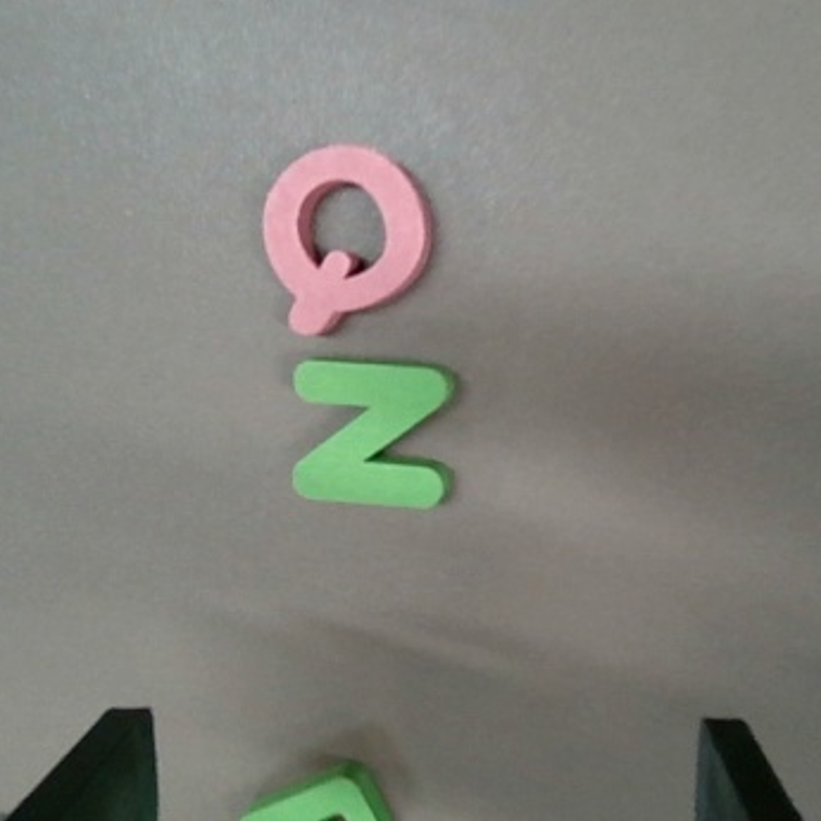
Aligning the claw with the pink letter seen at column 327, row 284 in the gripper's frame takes 22 mm left and 86 mm up.
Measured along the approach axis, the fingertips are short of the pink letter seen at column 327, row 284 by 30 mm.
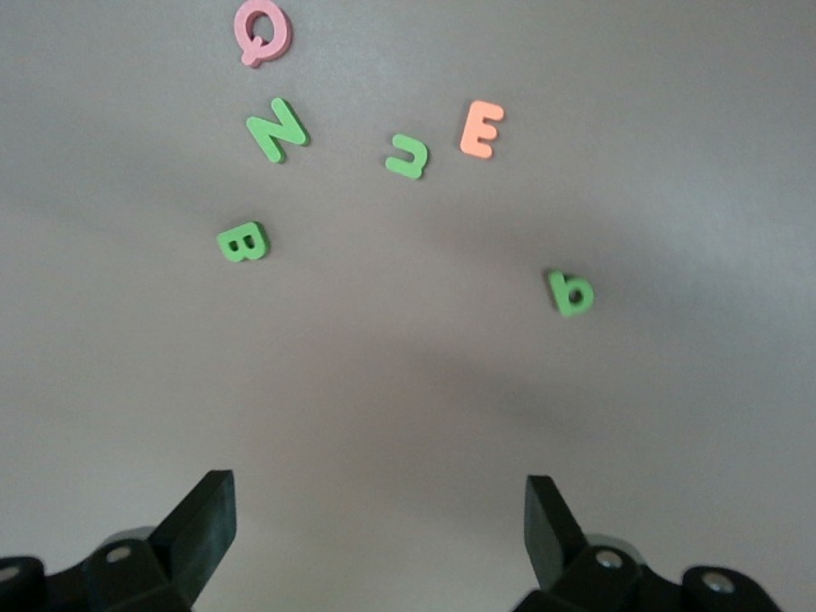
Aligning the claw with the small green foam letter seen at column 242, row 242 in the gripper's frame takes 110 mm left and 94 mm up.
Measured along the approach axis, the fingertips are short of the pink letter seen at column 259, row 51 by 162 mm.
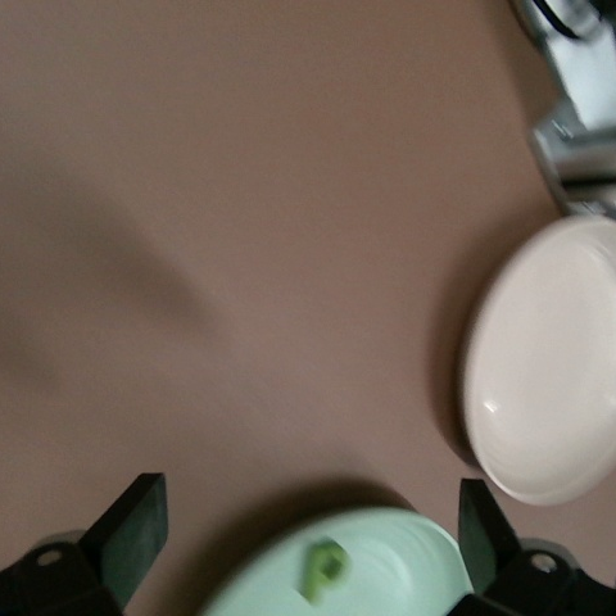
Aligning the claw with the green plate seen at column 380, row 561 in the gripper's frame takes 33 mm right and 117 mm down.
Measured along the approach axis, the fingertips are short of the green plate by 155 mm.
